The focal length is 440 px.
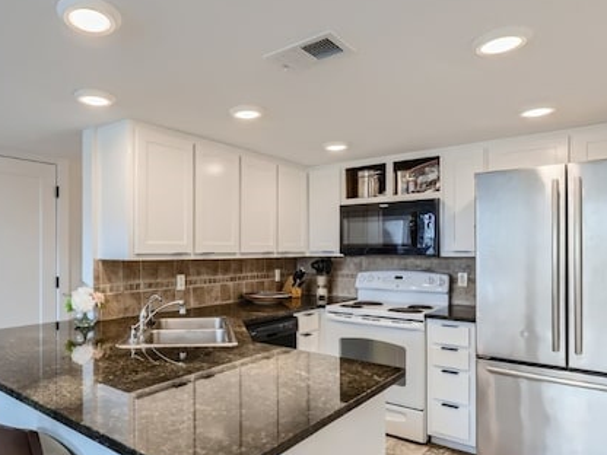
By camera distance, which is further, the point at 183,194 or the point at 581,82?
the point at 183,194

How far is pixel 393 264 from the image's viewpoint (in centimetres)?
414

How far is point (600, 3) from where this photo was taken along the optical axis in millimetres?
1574

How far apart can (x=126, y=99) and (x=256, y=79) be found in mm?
721

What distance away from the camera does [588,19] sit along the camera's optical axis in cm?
167

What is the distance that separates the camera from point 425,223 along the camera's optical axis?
11.6 ft

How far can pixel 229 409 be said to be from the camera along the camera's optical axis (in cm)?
126

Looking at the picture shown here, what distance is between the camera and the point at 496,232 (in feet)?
9.73

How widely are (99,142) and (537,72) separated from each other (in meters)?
2.37

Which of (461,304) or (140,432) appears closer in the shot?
(140,432)

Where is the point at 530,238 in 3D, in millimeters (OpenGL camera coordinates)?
(1333, -71, -2869)

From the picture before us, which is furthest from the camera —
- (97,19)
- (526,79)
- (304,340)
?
(304,340)

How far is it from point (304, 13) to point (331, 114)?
113 centimetres

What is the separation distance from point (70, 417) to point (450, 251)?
2991mm

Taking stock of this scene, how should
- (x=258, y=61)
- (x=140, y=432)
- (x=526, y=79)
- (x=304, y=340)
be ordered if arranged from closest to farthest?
(x=140, y=432)
(x=258, y=61)
(x=526, y=79)
(x=304, y=340)

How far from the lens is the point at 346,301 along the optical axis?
13.4 feet

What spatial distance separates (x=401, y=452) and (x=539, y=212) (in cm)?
181

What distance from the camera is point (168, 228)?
9.03 feet

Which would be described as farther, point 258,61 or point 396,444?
point 396,444

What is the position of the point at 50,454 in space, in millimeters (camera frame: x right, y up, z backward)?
(-918, -825, -1445)

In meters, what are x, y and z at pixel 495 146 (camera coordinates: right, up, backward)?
(1.34, 0.57, -3.40)

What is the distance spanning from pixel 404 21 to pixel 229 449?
1.44 m

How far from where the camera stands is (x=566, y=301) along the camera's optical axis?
2.75m
